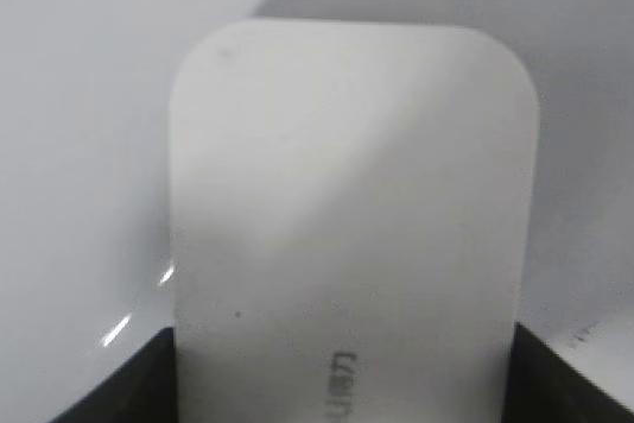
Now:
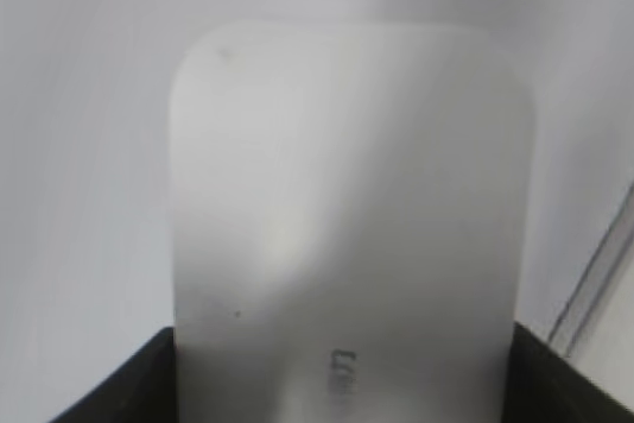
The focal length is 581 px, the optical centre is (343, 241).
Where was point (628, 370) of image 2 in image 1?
out of view
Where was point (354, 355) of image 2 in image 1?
moved
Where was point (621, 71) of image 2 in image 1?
out of view
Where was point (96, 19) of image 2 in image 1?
out of view
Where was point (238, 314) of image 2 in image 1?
moved
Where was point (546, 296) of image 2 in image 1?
out of view
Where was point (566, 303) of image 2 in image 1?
out of view
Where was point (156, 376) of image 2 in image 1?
on the gripper
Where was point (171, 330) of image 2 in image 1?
on the gripper
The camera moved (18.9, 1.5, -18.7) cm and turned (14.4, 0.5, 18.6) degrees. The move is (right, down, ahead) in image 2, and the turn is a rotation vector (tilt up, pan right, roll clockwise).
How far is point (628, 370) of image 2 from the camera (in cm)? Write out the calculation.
In image 1: out of view, so can't triangulate
Estimated depth ≈ 31.7 cm
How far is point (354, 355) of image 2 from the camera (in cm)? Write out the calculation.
In image 1: it moved, so can't triangulate
Estimated depth ≈ 11.2 cm
